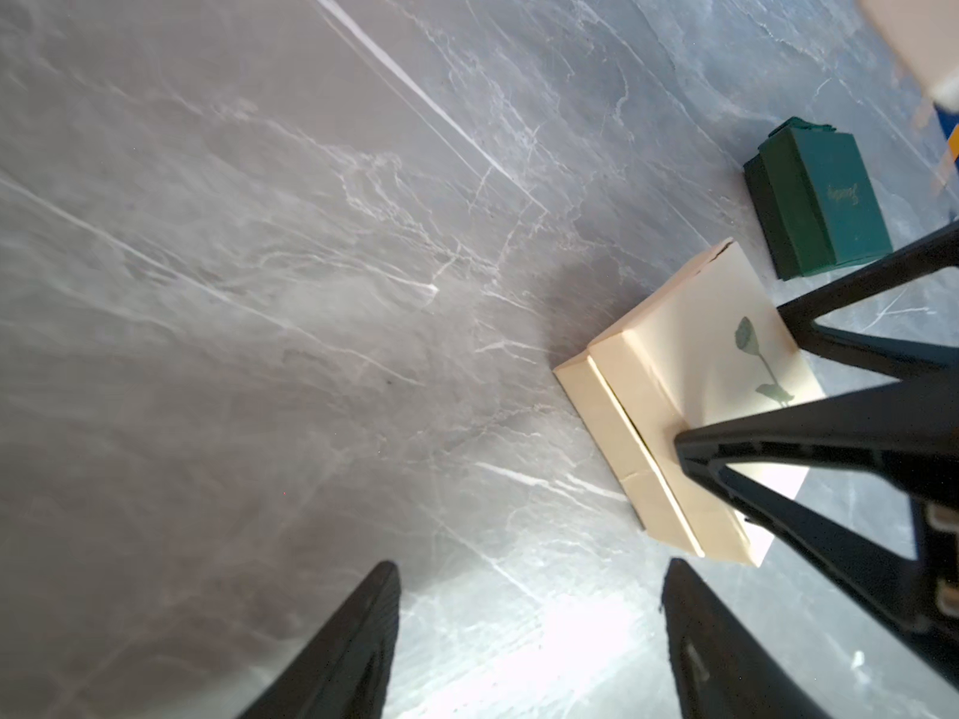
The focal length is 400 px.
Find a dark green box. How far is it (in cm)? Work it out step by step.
Position in the image: (811, 193)
Edge pixels: (787, 121), (837, 266)
Span in the image = √((837 - 787)² + (266 - 121)²) = 153 px
True span ≈ 8.9 cm
Depth = focal length · true span / span in the image = 400 · 8.9 / 153 = 23.3 cm
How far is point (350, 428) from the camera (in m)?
0.138
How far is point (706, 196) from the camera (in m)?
0.254
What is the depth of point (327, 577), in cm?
12.7
